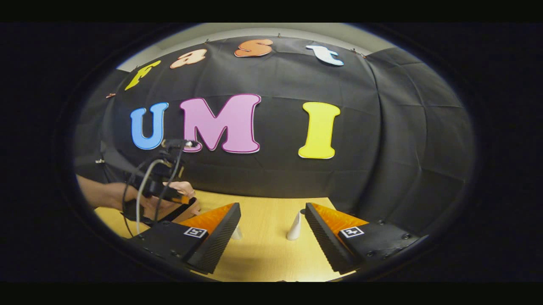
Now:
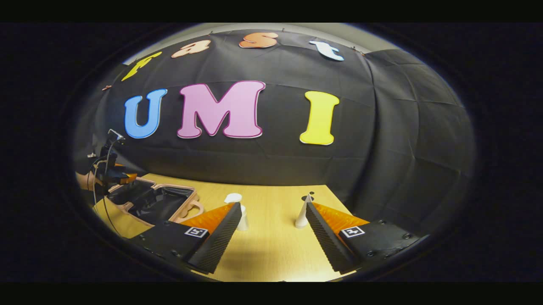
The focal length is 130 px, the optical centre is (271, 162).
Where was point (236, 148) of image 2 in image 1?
[236, 162]
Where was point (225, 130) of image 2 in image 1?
[223, 145]
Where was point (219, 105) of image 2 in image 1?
[217, 120]
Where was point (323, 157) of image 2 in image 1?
[324, 171]
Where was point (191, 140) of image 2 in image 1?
[193, 153]
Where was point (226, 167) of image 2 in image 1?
[227, 180]
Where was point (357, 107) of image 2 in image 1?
[360, 116]
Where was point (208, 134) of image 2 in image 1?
[208, 148]
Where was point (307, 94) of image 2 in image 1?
[305, 105]
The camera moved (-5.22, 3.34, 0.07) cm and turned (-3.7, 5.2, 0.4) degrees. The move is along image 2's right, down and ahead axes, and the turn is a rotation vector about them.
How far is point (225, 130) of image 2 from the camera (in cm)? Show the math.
In image 1: (223, 145)
Lens distortion: too large to triangulate
Estimated depth ≈ 44.8 cm
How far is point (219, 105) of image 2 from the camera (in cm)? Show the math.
In image 1: (217, 120)
Lens distortion: too large to triangulate
Estimated depth ≈ 39.4 cm
